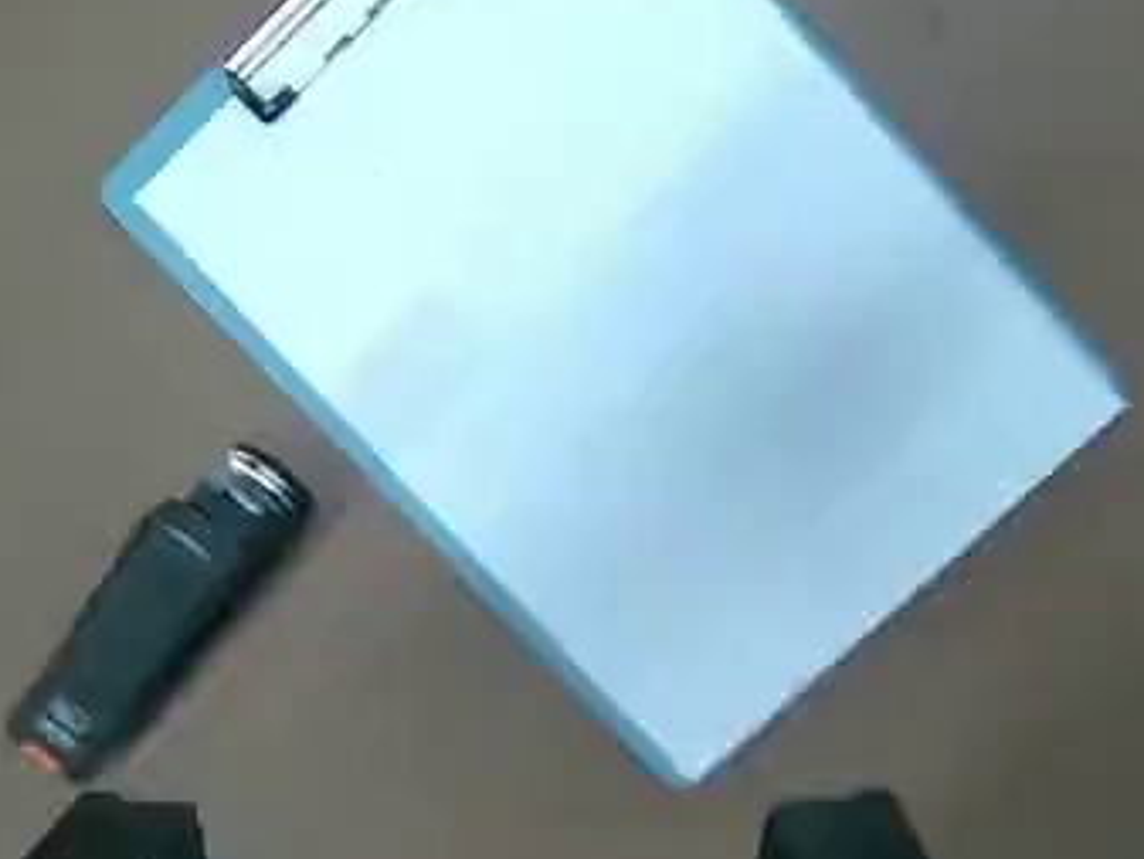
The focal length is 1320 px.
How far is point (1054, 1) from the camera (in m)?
0.450
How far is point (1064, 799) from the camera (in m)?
0.490
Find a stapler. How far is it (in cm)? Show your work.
Location: (168, 619)
Edges: (31, 760), (278, 462)
Apparent span = sqrt((278 - 31)^2 + (760 - 462)^2) = 387 px
Physical span: about 13.1 cm
Distance = focal length * physical span / apparent span = 1320 * 13.1 / 387 = 44.7 cm
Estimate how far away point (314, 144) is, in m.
0.462
